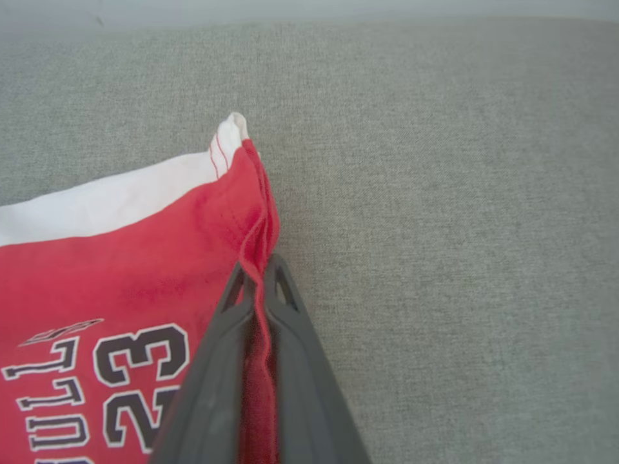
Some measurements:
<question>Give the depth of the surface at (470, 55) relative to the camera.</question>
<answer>That's 19.9cm.</answer>
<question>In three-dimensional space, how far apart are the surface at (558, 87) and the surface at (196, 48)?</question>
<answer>I get 21.0cm.</answer>
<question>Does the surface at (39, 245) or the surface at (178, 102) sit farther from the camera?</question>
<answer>Farther: the surface at (178, 102)</answer>
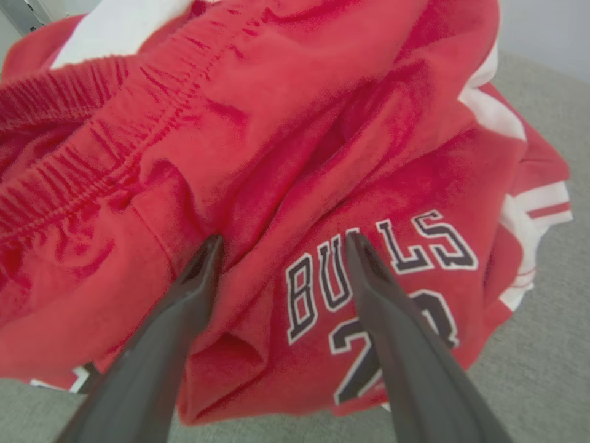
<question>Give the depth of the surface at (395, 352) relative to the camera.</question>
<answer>That's 7.0cm.</answer>
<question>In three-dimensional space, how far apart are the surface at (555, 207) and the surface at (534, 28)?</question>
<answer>I get 32.0cm.</answer>
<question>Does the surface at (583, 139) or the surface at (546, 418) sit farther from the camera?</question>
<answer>Farther: the surface at (583, 139)</answer>
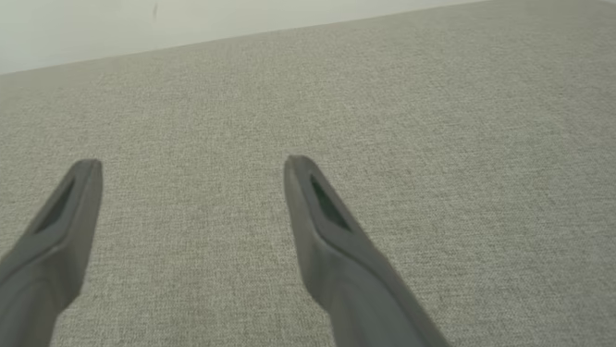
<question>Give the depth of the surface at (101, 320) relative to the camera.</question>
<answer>That's 19.5cm.</answer>
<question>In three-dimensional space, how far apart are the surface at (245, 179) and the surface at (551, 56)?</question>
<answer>I get 25.1cm.</answer>
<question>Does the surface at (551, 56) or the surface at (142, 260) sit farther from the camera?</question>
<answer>Farther: the surface at (551, 56)</answer>
